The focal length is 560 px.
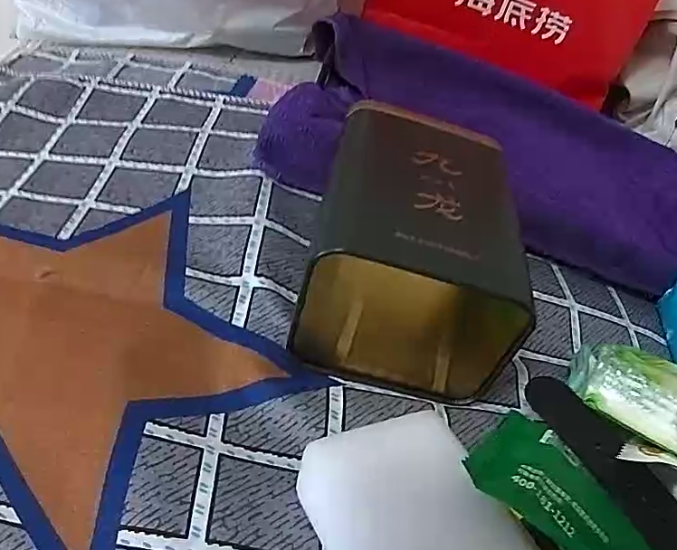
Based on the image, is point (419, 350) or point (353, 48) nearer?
point (419, 350)

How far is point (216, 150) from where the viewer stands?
0.304 m

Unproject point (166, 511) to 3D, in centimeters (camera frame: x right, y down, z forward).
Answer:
(-5.4, 7.2, 15.6)

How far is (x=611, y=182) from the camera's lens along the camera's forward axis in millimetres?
418

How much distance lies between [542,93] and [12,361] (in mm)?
439

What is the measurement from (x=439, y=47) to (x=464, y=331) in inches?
12.76

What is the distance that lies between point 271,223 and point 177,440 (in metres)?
0.121

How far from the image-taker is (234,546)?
0.153 meters

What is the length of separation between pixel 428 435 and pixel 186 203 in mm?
167

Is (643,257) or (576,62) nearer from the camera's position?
(643,257)

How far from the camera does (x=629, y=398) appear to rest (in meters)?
0.177

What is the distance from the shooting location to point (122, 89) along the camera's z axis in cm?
33.5

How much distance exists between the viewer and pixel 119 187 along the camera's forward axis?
0.266m

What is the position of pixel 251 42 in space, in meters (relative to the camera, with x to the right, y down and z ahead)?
(-0.063, -0.179, 0.392)

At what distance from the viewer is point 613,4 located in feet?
1.282

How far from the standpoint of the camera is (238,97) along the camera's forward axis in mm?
357

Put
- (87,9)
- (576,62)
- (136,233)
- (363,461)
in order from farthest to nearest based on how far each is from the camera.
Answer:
(576,62) > (87,9) > (136,233) > (363,461)

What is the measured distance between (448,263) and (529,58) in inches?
13.45

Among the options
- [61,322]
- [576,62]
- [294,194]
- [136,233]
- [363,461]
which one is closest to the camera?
[363,461]

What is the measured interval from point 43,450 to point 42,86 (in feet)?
0.863

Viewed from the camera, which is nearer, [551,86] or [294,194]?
[294,194]

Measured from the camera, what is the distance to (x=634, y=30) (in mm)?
403

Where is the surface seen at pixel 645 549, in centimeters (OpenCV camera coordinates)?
(10.1, 8.3, 14.4)
